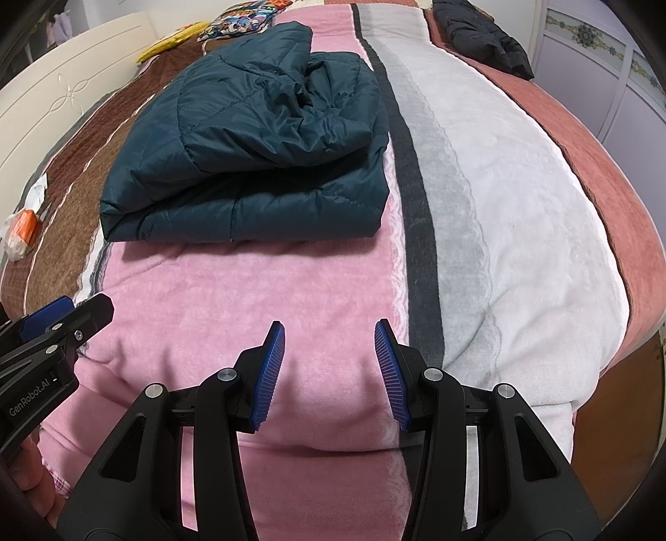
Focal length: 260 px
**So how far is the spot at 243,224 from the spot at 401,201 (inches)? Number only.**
5.7

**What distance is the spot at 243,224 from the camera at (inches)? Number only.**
7.4

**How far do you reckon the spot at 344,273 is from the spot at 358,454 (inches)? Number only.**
5.6

